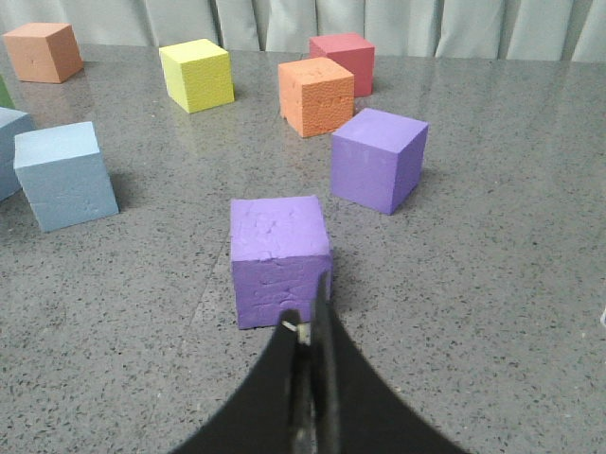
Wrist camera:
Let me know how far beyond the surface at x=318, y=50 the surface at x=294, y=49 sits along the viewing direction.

16.4 cm.

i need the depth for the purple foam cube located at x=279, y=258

26.5 cm.

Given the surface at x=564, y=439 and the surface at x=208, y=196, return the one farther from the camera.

The surface at x=208, y=196.

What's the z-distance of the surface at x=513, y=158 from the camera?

45.9 cm.

